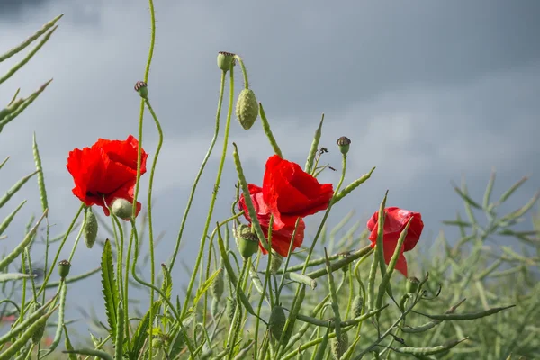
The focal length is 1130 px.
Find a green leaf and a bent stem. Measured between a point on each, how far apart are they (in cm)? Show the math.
Green leaf: pixel (109, 287), depth ≈ 91.4 cm
Bent stem: pixel (213, 196), depth ≈ 93.0 cm
Difference across the image ≈ 11.1 cm
Depth difference = 93.0 − 91.4 = 1.6 cm
Straight-line distance = √(difference across the image² + depth difference²) = √(11.1² + 1.6²) = 11.2 cm
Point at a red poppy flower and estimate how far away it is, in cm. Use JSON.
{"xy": [106, 172], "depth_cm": 97.7}
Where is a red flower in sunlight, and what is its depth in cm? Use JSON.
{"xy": [286, 202], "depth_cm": 89.7}
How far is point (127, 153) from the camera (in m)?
0.987
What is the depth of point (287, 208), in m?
0.903
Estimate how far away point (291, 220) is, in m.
0.908
